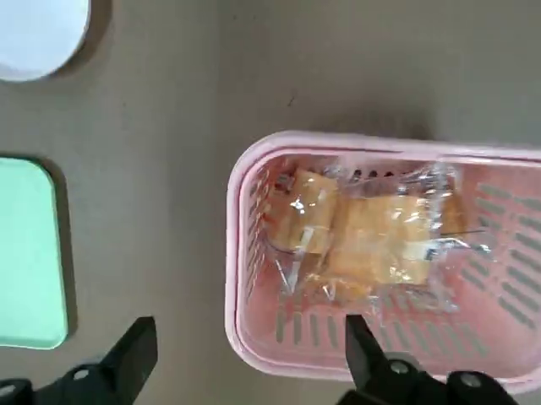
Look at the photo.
<question>With x increasing rightward, is the step dx from the pink basket at (505, 337) to the image centre positive?</question>
<answer>no</answer>
<question>In a per-half count of items, which half's total, right or left, does the pink basket at (505, 337) add to?</question>
<answer>right</answer>
